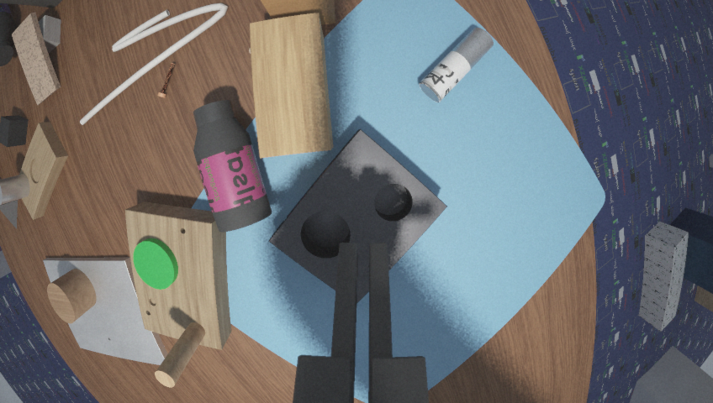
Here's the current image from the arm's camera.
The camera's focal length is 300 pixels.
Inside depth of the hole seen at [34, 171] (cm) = 0.3
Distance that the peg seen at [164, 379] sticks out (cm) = 6.7
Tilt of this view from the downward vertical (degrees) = 13
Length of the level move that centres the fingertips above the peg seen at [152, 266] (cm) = 17.1
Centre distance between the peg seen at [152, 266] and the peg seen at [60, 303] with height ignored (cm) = 16.4
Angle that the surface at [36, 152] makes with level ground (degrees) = 0
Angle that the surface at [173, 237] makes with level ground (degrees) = 0
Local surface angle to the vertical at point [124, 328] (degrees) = 90
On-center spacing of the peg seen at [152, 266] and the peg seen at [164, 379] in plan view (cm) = 7.0
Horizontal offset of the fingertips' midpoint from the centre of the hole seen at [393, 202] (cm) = 2.8
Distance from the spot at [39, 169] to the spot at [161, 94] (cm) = 19.8
